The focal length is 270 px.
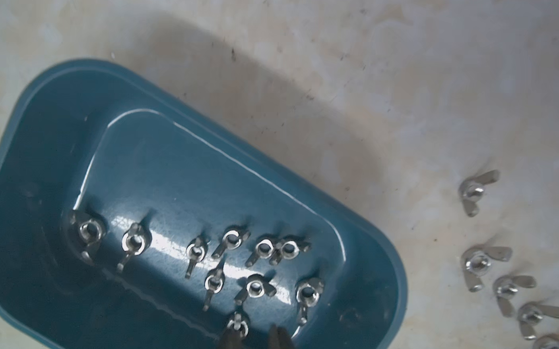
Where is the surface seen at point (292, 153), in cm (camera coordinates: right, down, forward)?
(0.9, -1.5, 20.8)

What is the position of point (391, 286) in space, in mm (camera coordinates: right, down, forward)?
(68, 64, 172)

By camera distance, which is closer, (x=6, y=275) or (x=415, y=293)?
(x=6, y=275)

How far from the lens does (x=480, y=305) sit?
9.20 inches

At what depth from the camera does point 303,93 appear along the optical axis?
202mm

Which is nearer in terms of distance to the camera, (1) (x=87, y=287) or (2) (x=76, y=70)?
(2) (x=76, y=70)

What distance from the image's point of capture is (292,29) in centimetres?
19.4

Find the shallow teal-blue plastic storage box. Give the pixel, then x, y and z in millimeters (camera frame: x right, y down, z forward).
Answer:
[2,196], at (-171, 12, 150)

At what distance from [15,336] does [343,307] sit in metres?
0.296

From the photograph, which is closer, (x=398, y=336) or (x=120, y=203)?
(x=120, y=203)

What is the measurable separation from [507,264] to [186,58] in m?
0.291

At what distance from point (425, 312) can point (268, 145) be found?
0.599 ft

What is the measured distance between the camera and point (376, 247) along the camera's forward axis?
171mm

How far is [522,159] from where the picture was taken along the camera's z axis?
0.709ft

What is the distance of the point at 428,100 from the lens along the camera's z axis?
206mm

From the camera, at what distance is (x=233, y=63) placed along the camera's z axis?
0.196 metres

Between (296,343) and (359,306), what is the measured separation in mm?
66

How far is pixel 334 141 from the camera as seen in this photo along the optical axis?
0.683 ft
